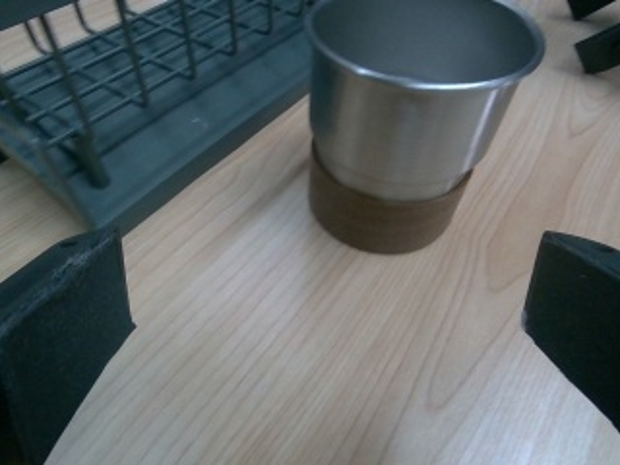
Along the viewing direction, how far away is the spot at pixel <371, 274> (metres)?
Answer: 0.180
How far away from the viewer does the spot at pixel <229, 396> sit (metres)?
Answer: 0.145
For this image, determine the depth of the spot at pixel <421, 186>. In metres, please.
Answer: 0.156
